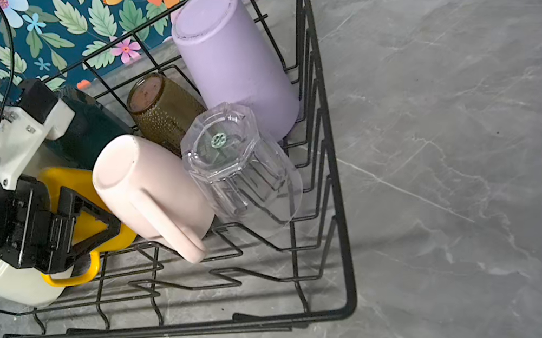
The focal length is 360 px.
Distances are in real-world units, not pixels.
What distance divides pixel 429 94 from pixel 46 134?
1.146ft

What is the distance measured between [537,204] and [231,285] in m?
0.235

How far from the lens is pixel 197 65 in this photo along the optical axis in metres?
0.295

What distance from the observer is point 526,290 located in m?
0.267

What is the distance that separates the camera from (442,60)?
14.78 inches

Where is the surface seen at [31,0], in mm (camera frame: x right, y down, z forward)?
(-396, -263, 551)

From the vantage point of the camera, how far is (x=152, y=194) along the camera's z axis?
287mm

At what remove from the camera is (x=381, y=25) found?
42.6 centimetres

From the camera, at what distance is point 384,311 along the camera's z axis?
288 mm

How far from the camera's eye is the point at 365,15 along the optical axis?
17.41 inches

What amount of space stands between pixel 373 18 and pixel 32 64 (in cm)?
60.3

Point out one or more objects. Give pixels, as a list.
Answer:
- rack [321, 312]

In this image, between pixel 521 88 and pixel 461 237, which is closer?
pixel 461 237

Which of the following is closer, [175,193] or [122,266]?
[175,193]

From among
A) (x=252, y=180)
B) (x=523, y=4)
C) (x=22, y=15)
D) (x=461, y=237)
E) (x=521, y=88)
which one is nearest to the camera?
(x=252, y=180)

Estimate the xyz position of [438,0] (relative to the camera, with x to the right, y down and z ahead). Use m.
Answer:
(0.161, -0.157, 0.412)

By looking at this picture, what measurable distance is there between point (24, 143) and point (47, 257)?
0.372 ft

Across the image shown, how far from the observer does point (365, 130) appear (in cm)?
37.0
